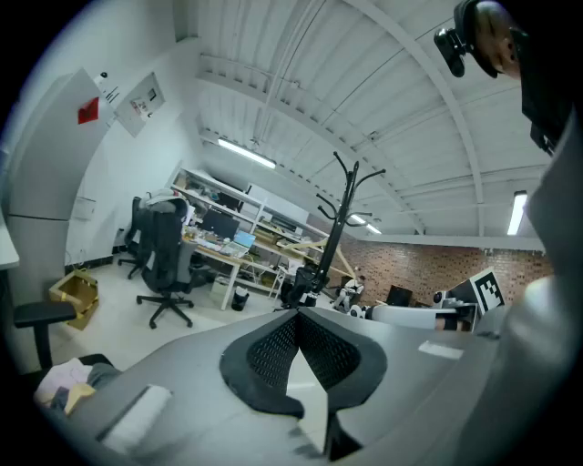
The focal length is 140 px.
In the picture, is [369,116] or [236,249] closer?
[369,116]

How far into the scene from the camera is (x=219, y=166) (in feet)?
10.28

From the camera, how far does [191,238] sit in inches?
66.63

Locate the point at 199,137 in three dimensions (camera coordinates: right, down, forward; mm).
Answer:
(-2083, -2156, 2359)

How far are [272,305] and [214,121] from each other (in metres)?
3.70

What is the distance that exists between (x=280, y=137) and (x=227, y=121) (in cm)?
108.9

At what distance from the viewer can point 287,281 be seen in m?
2.31

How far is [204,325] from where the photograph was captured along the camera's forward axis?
1155 millimetres

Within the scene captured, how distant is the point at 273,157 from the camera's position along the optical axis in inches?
108.78

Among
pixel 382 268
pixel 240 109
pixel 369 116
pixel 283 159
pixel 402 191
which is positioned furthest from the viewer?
pixel 382 268

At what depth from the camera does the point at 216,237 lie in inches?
80.60

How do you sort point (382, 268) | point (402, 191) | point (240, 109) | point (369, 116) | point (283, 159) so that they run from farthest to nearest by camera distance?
1. point (382, 268)
2. point (283, 159)
3. point (402, 191)
4. point (240, 109)
5. point (369, 116)

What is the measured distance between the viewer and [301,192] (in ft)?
12.03

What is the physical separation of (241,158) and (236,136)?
2.629ft

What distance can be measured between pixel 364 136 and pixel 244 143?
92.44 inches

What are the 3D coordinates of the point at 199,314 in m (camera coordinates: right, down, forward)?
(-1.081, 0.933, 1.286)

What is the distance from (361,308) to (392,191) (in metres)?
2.20

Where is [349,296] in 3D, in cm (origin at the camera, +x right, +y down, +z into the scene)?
(140.6, 156.5, 316.0)

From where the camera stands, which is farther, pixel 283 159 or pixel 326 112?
pixel 283 159

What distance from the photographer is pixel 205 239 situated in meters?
1.89

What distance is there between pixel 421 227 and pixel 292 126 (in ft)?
11.57

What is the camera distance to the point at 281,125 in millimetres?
1815

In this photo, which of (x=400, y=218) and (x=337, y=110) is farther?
(x=400, y=218)
